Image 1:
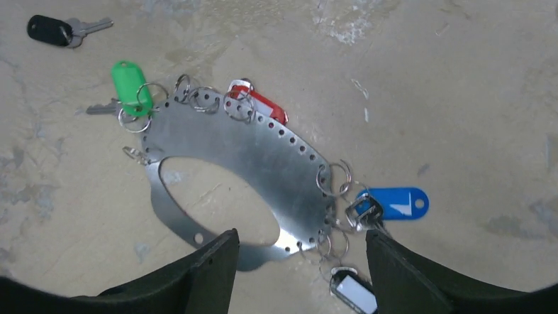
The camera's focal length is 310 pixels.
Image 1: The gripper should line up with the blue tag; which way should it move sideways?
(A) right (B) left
A
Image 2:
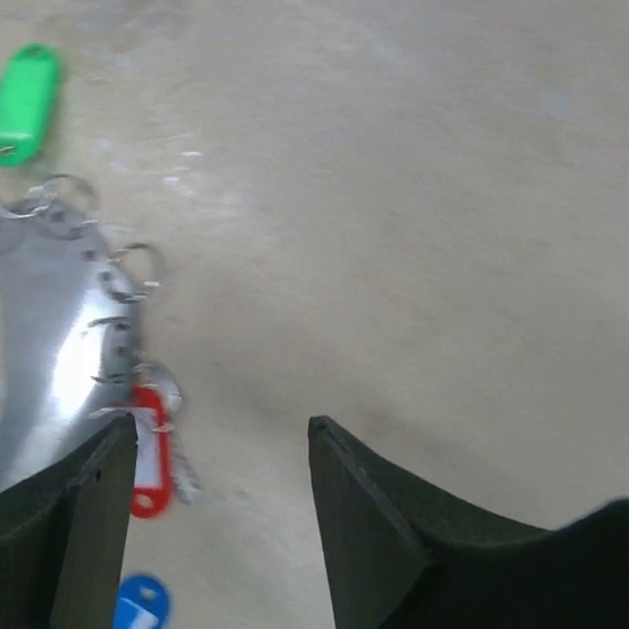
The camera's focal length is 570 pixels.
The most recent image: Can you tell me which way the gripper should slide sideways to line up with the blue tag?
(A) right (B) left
B
